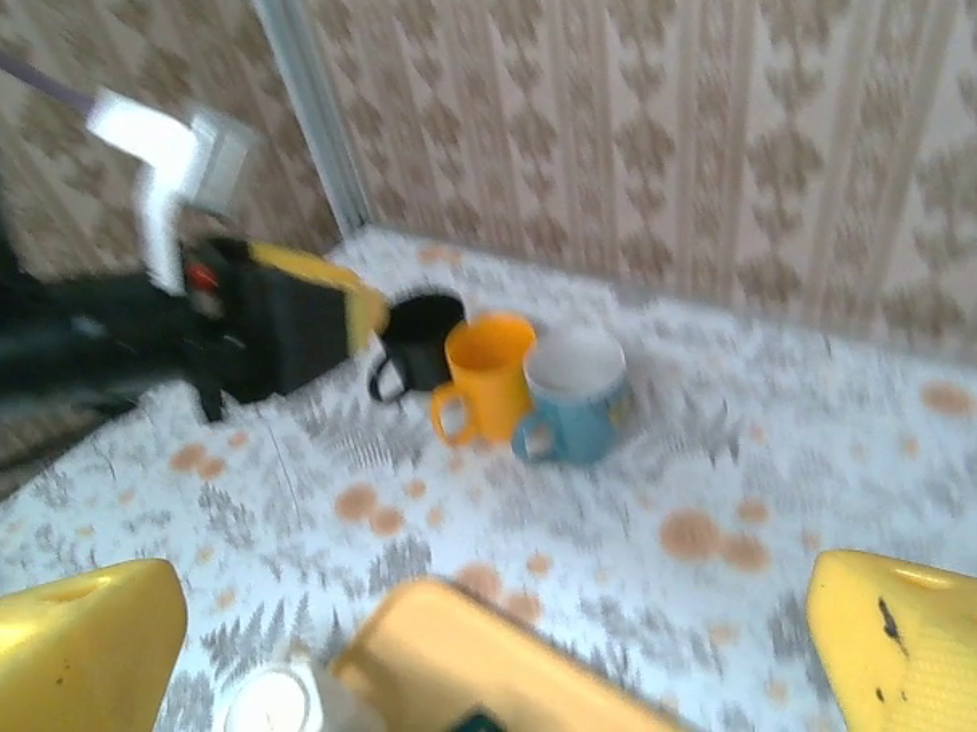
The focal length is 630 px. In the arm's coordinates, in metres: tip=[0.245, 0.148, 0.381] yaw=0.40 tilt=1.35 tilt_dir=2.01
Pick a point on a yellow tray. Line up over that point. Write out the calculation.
Yellow tray: at (435, 658)
Spot straight below the gripper: below the image
Error right in the image: about -0.103 m
Error up in the image: about 0.164 m
Image right, in the arm's axes = (cos(yaw), sin(yaw)) = (cos(0.40), sin(0.40)) = (0.921, 0.389)
Image up, in the arm's axes = (-sin(yaw), cos(yaw)) = (-0.389, 0.921)
Move = error right * image right + error up * image up = -0.103 * (0.921, 0.389) + 0.164 * (-0.389, 0.921) = (-0.159, 0.111) m
New position = tip + move = (0.245, 0.148) + (-0.159, 0.111) = (0.086, 0.259) m
Length of the move = sqrt((-0.159)^2 + 0.111^2) = 0.194 m
Lined up to begin with (within 0.02 m)? 0.194 >= 0.02, so no
